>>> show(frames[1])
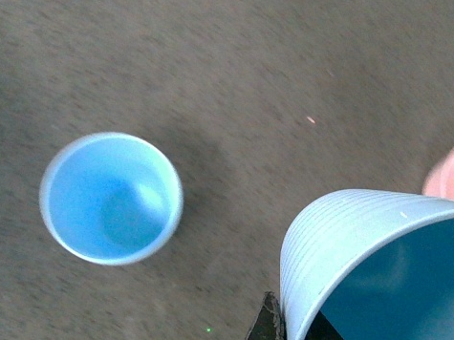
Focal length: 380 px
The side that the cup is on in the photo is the left.
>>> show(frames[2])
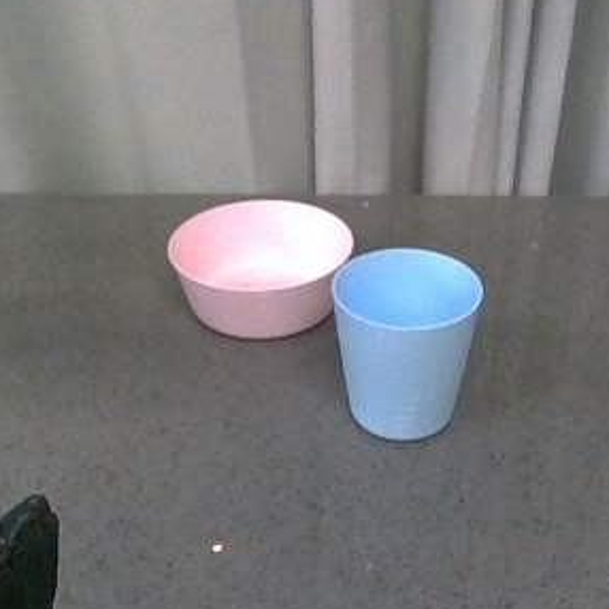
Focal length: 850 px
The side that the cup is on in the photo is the right.
